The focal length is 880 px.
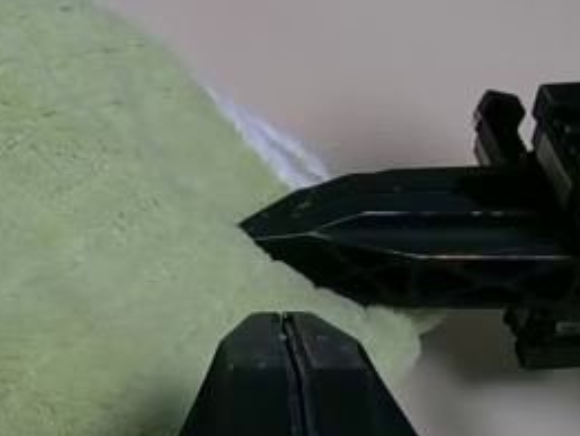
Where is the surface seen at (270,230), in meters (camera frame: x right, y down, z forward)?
(-0.005, 0.003, 0.205)

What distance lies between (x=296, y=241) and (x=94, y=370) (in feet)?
0.21

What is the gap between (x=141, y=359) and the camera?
0.524ft

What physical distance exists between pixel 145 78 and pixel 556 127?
3.97 inches

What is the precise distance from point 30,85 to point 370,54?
0.18 metres

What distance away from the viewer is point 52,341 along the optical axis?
16.2cm

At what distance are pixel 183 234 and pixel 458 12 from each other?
0.814ft

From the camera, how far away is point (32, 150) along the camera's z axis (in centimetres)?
18.7

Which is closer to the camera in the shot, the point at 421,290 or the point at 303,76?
the point at 421,290

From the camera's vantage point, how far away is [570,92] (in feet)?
0.72

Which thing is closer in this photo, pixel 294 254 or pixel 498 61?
pixel 294 254

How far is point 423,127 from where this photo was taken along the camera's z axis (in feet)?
1.07

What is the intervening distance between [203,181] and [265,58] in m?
0.11

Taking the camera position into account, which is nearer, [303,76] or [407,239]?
[407,239]

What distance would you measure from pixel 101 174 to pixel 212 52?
13.1 cm

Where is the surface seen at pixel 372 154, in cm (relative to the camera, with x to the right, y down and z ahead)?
(2.7, -2.1, 30.4)

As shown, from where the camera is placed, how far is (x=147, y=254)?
18.4cm

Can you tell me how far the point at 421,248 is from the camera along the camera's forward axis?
0.20m

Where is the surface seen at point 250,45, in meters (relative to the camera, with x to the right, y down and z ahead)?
(-0.015, -0.062, 0.323)

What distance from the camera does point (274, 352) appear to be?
10.3 cm

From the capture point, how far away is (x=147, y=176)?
0.20 meters
